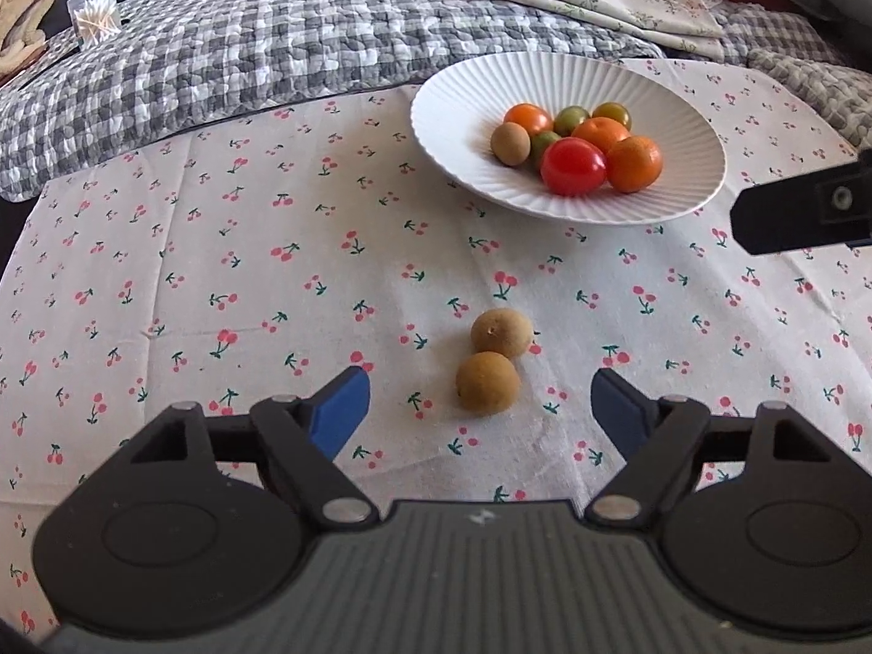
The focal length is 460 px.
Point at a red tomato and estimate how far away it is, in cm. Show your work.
Position in the image: (574, 168)
Edges: (541, 166), (605, 166)
Span in pixels = 605 - 541 = 64 px
Actual span: about 3.8 cm
Distance = focal length * actual span / span in pixels = 460 * 3.8 / 64 = 27.3 cm
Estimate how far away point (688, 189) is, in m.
0.260
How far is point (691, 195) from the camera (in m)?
0.252
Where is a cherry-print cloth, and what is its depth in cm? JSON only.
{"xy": [235, 262], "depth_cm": 24.9}
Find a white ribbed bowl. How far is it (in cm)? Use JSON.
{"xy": [461, 103], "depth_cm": 32.0}
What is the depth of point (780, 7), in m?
0.556
